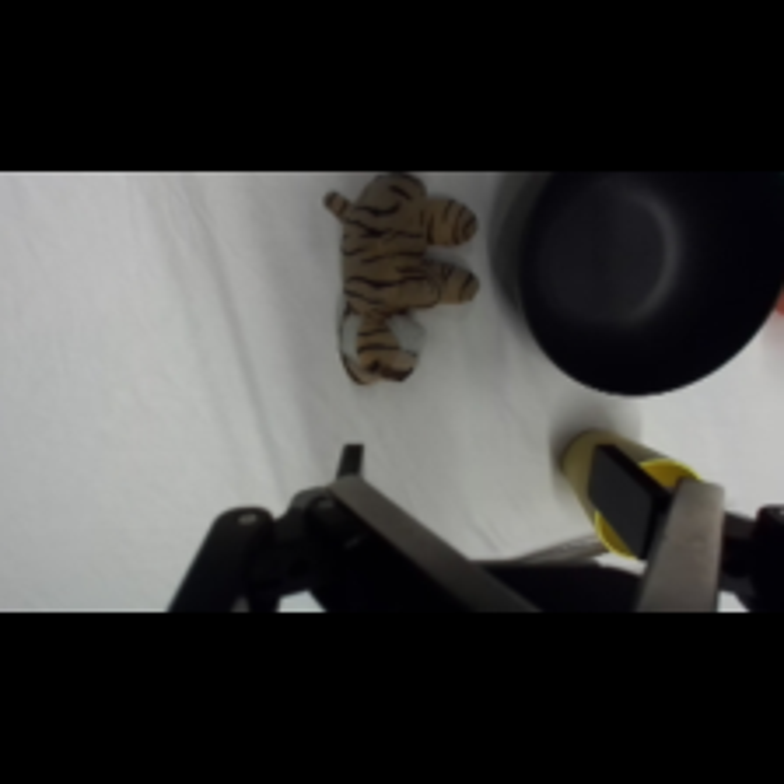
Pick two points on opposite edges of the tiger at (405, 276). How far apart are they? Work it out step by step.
Real span ≈ 9.1 cm
Opposite edges: (344, 282), (470, 271)
Span in the image = √((470 − 344)² + (282 − 271)²) = 126 px
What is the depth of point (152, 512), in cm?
37.0
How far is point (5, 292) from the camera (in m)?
0.313
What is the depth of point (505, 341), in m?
0.338
